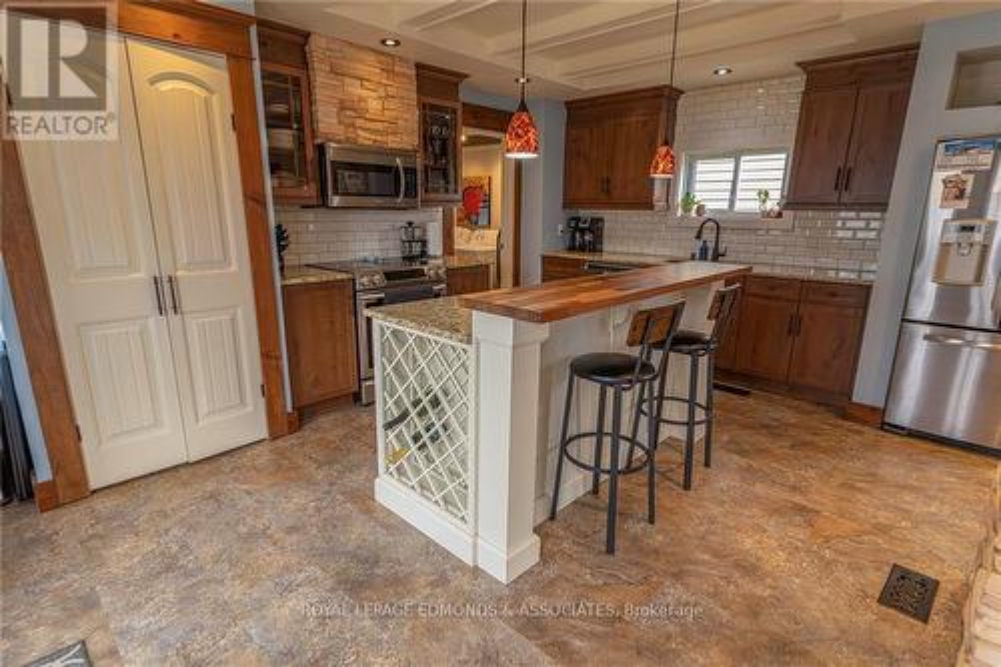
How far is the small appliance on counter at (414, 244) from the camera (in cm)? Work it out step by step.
Edge pixels: (412, 220), (413, 262)
True size ≈ 37.7 cm
Size in pixels = sqrt((413 - 412)^2 + (262 - 220)^2) = 42 px
Focal length ≈ 500 px
Distance = focal length * true size / size in pixels = 500 * 37.7 / 42 = 448.8 cm
